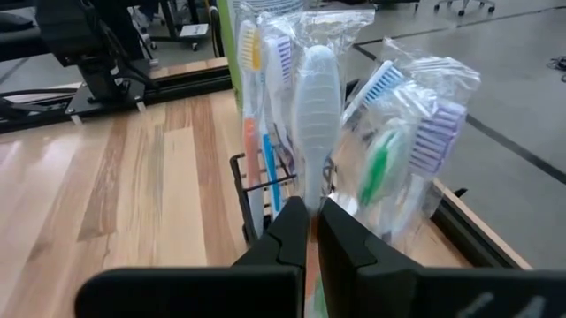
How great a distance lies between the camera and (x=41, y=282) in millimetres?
267

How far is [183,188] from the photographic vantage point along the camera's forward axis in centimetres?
35.2

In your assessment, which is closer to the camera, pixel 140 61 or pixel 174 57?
pixel 140 61

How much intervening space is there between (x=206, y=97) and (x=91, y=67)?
18.7 centimetres

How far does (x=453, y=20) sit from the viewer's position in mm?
3442

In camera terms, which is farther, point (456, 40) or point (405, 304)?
point (456, 40)

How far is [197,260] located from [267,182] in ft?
0.396

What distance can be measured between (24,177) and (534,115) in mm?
2527

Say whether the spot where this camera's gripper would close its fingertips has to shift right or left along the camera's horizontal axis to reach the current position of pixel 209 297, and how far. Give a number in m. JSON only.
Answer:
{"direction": "left", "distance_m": 0.020}

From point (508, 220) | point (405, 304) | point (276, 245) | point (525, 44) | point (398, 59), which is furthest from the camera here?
point (525, 44)

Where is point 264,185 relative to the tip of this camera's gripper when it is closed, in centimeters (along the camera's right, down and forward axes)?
(-2.4, 0.1, 10.5)

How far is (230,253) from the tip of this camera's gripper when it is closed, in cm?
19.5

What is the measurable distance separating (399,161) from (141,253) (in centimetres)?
27.1

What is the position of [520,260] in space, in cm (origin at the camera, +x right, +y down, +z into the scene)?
(20.2, 8.6, 24.2)

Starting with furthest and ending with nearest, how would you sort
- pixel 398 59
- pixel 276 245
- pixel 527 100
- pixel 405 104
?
1. pixel 527 100
2. pixel 398 59
3. pixel 405 104
4. pixel 276 245

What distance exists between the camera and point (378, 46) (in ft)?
9.697

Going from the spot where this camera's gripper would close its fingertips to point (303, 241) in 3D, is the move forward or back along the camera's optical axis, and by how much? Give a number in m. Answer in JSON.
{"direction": "back", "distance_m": 0.040}

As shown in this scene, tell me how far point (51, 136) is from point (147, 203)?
0.265m

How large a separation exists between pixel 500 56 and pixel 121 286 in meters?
3.390

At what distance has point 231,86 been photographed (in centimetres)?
54.9

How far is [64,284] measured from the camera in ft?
0.864

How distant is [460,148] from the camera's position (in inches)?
65.85

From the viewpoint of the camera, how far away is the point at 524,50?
2.661m

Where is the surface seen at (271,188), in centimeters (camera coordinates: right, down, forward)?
(-0.9, 2.2, 22.1)

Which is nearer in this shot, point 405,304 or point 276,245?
point 405,304

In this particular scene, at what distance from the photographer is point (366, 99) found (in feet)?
0.588

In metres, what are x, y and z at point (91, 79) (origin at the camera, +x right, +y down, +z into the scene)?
(-0.322, -0.134, 0.478)
